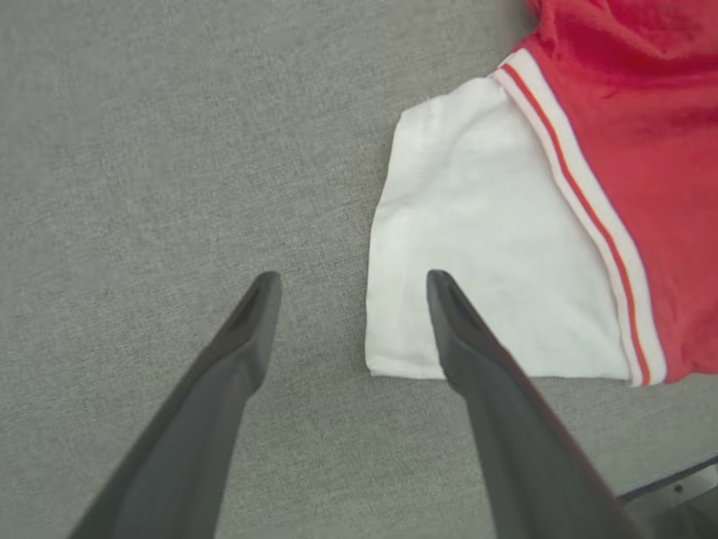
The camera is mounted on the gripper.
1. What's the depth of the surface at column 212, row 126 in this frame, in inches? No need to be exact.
roughly 7 inches
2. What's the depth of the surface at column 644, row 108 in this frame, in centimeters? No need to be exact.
roughly 16 centimeters
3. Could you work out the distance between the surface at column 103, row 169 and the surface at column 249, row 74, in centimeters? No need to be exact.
roughly 9 centimeters
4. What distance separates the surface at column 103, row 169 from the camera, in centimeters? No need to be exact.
roughly 17 centimeters
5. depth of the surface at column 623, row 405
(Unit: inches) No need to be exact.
roughly 7 inches
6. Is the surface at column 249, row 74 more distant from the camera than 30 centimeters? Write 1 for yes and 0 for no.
0
